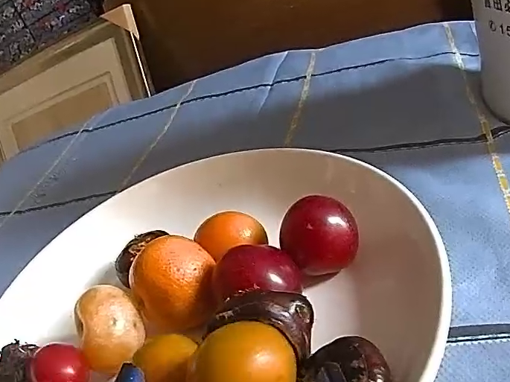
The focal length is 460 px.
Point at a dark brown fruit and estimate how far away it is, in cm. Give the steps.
Position in the image: (287, 311)
Opposite edges: (223, 303), (310, 333)
Size in pixels = √((310 − 223)² + (333 − 303)²) = 92 px
True size ≈ 3.6 cm
Distance from the camera = focal length × true size ÷ size in pixels = 460 × 3.6 ÷ 92 = 18.0 cm
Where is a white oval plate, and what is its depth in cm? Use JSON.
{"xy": [391, 298], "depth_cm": 19.3}
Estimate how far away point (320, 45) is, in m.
0.991
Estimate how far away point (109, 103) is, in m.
1.149
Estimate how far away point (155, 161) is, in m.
0.431
